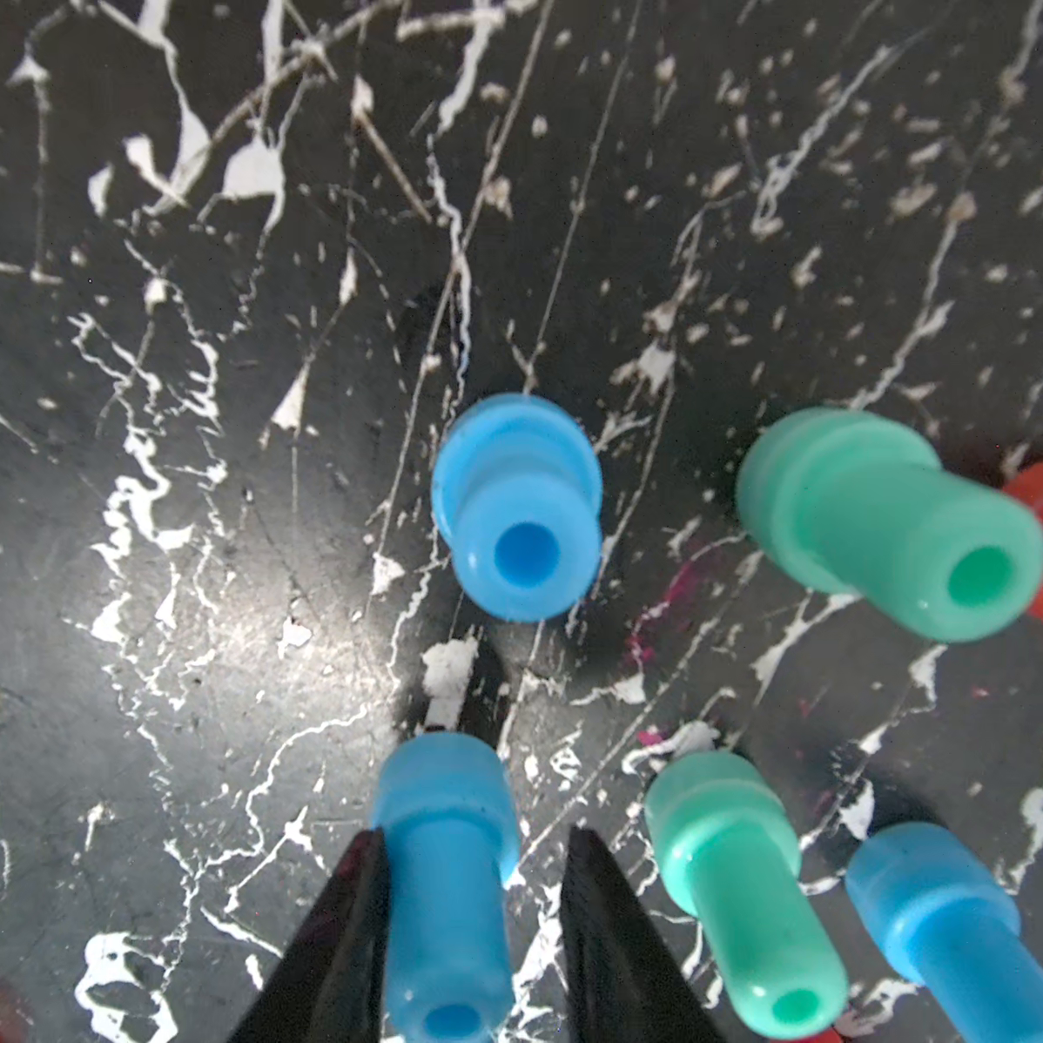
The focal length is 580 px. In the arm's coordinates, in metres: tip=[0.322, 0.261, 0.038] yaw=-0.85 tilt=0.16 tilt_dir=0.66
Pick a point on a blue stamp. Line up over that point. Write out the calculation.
Blue stamp: pixel (447, 868)
Where the gripper would land: (484, 861)
Gap right in the picture ≈ -0.005 m
Gap up in the picture ≈ 0.005 m
Picture right, in the arm's axes = (cos(yaw), sin(yaw)) = (cos(-0.85), sin(-0.85)) = (0.660, -0.751)
Picture up, in the arm's axes = (-sin(yaw), cos(yaw)) = (0.751, 0.660)
Move = gap right × picture right + gap up × picture up = -0.005 × (0.660, -0.751) + 0.005 × (0.751, 0.660) = (0.000, 0.007) m
Target = tip + move = (0.322, 0.261) + (0.000, 0.007) = (0.322, 0.268) m
Length of the move = √(0.000² + 0.007²) = 0.007 m
Already lined up (within 0.02 m)? 0.007 < 0.02, so yes
